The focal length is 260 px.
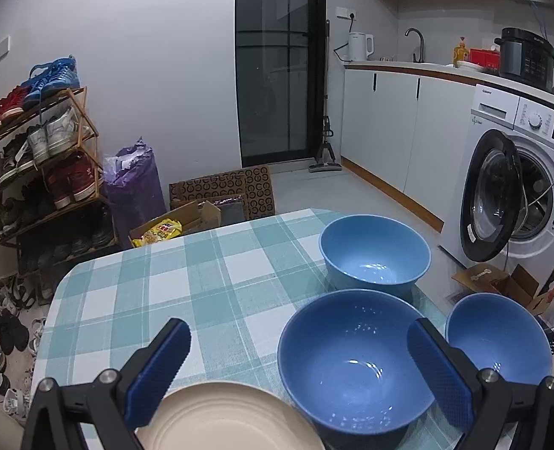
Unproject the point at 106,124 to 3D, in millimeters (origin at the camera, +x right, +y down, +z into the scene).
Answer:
(-750, -451, 903)

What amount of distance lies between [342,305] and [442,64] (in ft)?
6.500

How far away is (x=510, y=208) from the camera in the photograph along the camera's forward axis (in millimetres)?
504

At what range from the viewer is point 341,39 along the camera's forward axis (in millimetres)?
1591

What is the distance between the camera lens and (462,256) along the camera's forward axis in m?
0.999

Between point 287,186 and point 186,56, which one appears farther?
point 287,186

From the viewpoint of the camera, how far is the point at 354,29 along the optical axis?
155.9cm

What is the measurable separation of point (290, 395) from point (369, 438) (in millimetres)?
125

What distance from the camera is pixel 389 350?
26.9cm

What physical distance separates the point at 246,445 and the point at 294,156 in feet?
6.593

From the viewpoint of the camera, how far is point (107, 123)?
2.965ft

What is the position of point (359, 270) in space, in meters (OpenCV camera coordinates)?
(0.142, 0.077, 0.430)

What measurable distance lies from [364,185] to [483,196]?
3.354 feet

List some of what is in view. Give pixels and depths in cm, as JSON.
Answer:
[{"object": "counter", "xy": [165, 276], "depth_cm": 44.8}]

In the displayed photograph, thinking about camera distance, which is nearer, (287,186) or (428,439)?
(428,439)

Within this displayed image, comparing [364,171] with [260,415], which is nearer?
[260,415]

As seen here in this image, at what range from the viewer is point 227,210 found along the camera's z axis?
3.868 ft

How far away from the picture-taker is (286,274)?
442 mm
